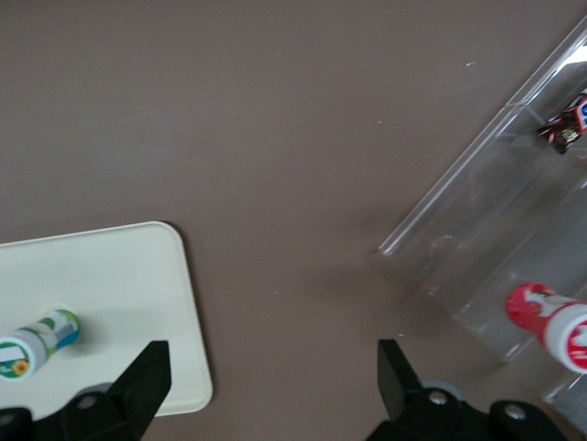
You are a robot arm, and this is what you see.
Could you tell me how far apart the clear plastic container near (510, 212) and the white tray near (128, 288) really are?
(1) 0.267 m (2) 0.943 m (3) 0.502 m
3

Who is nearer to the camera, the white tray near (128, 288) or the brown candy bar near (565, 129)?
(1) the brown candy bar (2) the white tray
1

